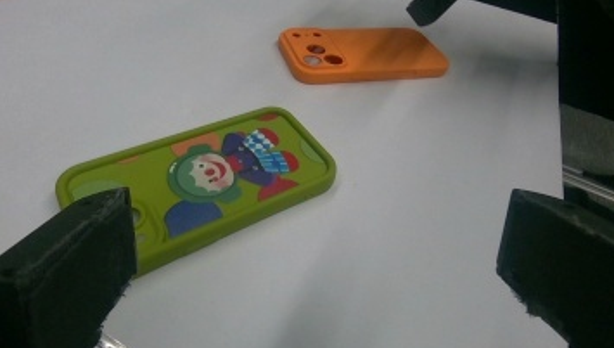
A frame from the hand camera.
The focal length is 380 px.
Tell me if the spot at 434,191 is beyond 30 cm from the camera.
no
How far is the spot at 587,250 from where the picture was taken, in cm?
Roughly 6.9 cm.
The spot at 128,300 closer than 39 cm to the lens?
yes
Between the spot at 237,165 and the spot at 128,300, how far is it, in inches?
The distance is about 3.7 in.
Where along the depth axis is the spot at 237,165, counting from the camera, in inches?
It's about 8.8 in away.
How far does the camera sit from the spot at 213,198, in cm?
20.4 cm or so.
